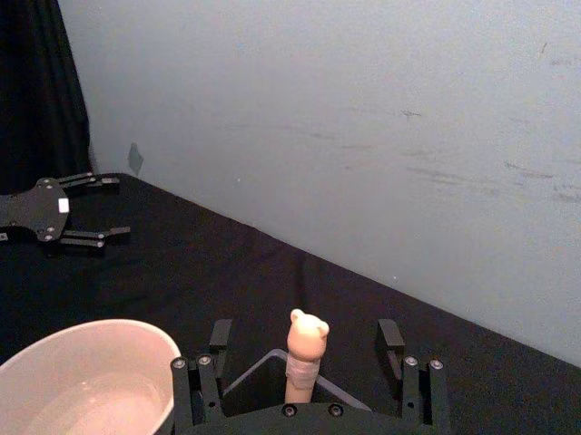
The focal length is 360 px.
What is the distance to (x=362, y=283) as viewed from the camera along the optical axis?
0.465m

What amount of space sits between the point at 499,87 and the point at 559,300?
21.8cm

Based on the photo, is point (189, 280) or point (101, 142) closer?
point (189, 280)

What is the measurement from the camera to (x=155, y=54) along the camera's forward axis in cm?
63.1

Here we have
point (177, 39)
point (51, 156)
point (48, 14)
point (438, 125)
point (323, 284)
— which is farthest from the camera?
point (51, 156)

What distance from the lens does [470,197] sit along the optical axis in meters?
0.376

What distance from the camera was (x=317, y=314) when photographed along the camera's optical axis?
0.410 meters

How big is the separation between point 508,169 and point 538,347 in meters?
0.198

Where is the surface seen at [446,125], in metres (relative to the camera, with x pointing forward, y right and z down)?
(0.368, 0.163, -0.096)

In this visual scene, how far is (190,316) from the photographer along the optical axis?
1.317 feet

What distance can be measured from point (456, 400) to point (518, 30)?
0.329 m

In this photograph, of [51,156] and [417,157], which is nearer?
[417,157]

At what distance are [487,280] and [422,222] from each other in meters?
0.094

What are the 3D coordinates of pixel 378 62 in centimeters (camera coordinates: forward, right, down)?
(39.0, 9.8, -17.1)

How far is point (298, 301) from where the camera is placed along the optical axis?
16.93 inches

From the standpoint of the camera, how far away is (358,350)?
36.6 centimetres

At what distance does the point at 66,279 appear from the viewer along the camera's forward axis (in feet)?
1.499

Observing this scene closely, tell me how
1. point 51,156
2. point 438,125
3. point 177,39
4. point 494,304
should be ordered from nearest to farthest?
1. point 438,125
2. point 494,304
3. point 177,39
4. point 51,156

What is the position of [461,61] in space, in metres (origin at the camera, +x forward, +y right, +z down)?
(0.340, 0.166, -0.151)

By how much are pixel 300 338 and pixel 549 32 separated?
32.5cm

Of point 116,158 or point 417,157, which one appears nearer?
point 417,157

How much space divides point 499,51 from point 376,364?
31.5 centimetres

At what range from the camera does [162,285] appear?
453mm
